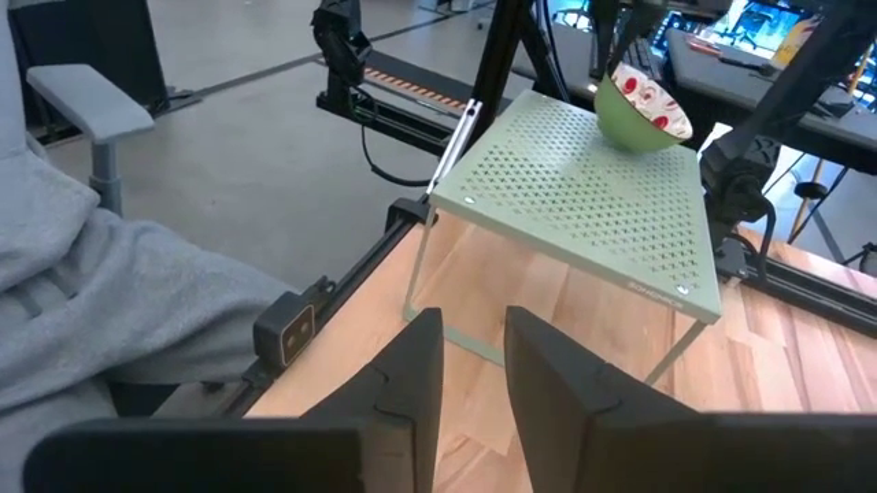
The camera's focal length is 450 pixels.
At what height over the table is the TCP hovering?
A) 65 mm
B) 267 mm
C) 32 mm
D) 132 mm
B

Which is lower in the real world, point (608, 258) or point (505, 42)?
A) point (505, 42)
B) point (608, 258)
B

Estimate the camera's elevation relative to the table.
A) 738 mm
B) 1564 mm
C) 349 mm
C

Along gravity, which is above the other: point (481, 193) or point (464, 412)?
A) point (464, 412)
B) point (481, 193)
B

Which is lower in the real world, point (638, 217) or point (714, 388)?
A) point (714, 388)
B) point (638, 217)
A

